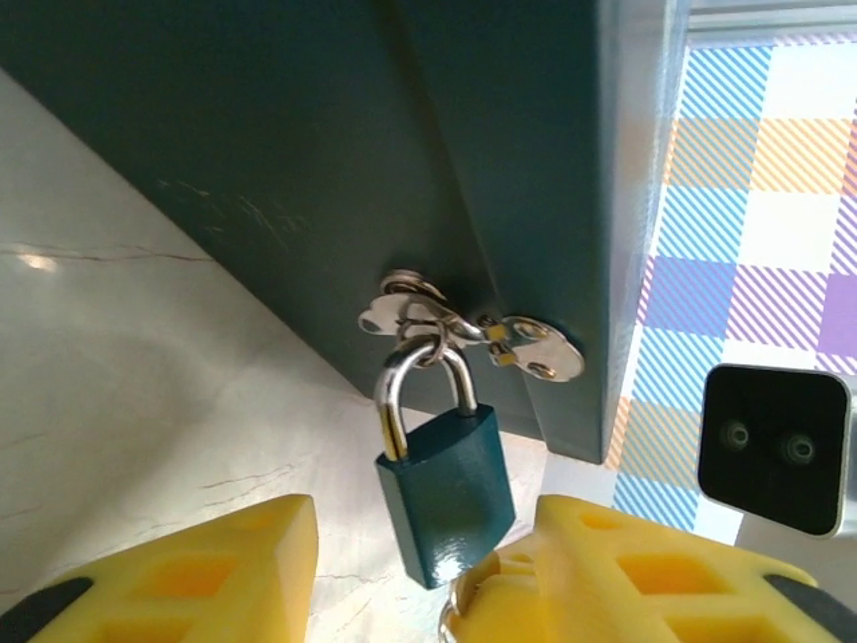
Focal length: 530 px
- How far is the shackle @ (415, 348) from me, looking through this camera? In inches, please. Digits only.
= 3.5
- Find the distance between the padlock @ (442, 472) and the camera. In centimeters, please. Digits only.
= 9.1
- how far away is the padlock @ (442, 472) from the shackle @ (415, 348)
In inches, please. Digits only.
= 0.9
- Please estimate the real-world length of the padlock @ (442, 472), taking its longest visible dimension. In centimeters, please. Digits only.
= 4.5
